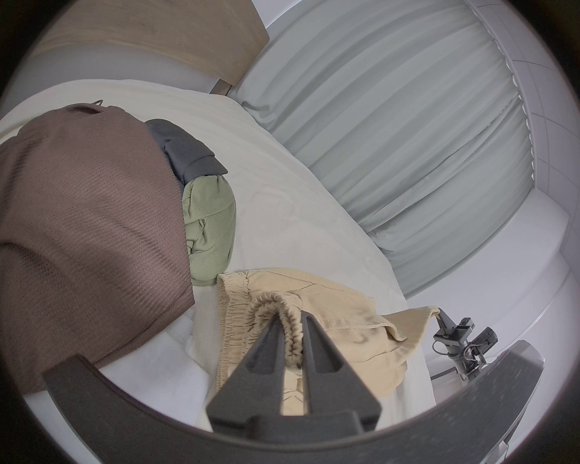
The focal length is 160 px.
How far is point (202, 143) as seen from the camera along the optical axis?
208 mm

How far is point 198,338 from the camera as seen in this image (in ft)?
0.368

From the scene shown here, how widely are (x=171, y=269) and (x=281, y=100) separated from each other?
3.615 feet

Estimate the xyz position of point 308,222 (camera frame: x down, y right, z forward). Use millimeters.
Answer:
(-28, 51, 433)

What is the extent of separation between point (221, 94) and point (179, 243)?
3.505ft

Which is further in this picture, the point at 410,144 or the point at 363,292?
the point at 410,144

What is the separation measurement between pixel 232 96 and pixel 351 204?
1.133 m

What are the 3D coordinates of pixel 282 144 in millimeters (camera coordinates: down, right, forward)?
(-601, -50, 988)

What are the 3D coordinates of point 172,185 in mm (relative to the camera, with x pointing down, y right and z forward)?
(-47, -117, 130)

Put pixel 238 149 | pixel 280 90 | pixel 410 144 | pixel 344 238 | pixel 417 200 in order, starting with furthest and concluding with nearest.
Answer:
pixel 417 200 → pixel 410 144 → pixel 280 90 → pixel 344 238 → pixel 238 149

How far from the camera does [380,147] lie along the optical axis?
0.895m

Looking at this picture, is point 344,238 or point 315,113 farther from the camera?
point 315,113

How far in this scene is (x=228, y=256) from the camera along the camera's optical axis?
0.180 metres

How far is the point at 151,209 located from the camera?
105 millimetres

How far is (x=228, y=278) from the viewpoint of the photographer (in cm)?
15.4

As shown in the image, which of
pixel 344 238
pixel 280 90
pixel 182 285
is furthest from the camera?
pixel 280 90

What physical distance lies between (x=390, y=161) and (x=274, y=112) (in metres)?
0.856

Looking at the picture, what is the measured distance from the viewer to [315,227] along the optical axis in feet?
1.484

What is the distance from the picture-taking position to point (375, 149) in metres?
0.909

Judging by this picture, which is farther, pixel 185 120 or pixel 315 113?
pixel 315 113

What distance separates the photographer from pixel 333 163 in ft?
3.323

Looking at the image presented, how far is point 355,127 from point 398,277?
1601 millimetres

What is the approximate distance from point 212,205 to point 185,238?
5.1 cm
